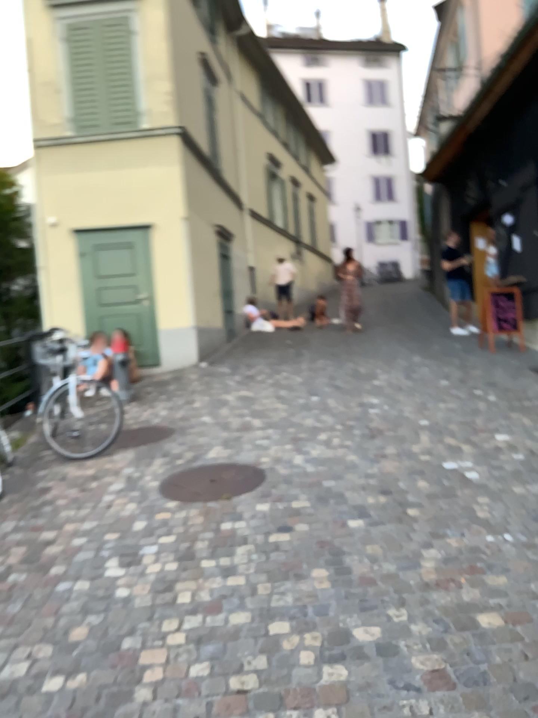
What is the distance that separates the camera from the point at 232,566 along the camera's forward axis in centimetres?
296

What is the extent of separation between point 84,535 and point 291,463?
62.2 inches

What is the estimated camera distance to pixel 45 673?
2.25m

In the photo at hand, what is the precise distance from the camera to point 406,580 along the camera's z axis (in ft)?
8.82

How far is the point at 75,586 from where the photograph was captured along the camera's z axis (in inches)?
114

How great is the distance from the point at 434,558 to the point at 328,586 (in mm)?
554

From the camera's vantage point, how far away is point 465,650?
7.15 feet

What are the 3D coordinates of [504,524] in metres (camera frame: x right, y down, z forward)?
(1.24, 0.91, 3.18)

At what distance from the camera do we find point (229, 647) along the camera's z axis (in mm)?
2324

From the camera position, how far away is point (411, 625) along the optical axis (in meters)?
2.36

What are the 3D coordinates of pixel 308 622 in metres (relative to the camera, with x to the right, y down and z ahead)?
(0.16, 1.09, 2.44)

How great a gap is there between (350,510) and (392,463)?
2.84ft

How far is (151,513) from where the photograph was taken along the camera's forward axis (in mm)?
3715

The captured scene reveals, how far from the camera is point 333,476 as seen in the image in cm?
408

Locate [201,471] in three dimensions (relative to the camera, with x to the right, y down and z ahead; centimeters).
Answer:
(-48, 87, 439)

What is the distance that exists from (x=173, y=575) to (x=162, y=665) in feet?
2.25
